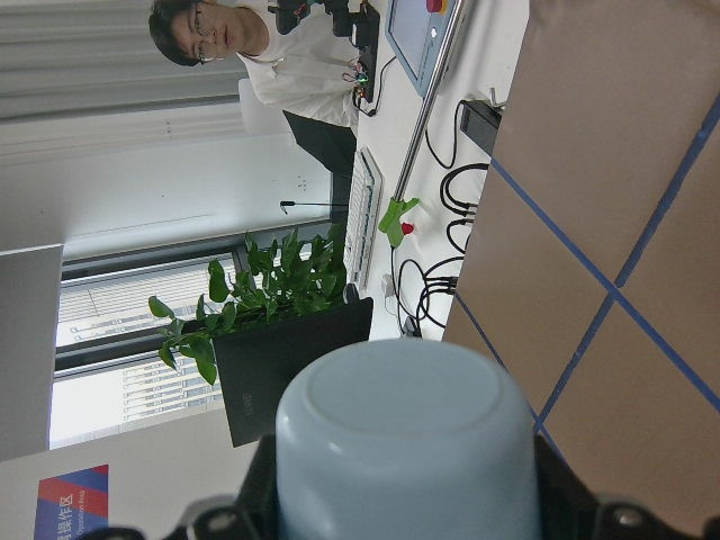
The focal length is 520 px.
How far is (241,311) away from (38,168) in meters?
1.593

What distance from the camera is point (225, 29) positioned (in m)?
1.379

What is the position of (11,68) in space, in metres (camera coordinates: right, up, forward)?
(-1.961, 1.131, 2.904)

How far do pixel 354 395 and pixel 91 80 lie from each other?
354.1 centimetres

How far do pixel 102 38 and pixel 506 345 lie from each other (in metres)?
3.134

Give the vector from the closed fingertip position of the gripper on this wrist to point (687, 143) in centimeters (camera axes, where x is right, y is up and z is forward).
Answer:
(23.6, 15.4, 23.7)

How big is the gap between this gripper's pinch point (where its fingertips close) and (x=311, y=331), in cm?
87.0

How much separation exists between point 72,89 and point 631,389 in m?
3.442

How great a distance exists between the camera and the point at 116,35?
2959 mm

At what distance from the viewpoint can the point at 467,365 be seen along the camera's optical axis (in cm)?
13.3

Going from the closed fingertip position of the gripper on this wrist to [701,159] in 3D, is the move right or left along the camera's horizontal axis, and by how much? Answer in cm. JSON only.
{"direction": "right", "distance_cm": 24.1}

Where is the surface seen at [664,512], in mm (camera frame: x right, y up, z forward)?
(284, -228, 489)

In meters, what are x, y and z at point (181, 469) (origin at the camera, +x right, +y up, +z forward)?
(-0.825, -0.912, 2.386)

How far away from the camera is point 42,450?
2.572m

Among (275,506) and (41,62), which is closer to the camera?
(275,506)

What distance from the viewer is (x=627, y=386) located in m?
0.504

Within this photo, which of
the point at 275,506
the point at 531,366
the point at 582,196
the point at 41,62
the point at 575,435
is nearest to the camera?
the point at 275,506

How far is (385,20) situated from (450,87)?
0.293 metres

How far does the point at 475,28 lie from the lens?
0.763m

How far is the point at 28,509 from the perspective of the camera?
2.233 m

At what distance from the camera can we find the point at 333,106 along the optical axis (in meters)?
1.626

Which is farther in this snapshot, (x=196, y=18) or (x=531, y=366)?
(x=196, y=18)

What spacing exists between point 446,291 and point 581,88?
47.7cm

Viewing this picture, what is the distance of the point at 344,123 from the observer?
65.89 inches

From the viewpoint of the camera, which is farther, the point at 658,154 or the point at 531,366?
the point at 531,366

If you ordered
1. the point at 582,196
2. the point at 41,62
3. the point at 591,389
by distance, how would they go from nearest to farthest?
the point at 582,196, the point at 591,389, the point at 41,62

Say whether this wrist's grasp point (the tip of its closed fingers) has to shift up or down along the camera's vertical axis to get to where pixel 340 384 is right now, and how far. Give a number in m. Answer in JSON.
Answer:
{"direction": "up", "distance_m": 0.030}
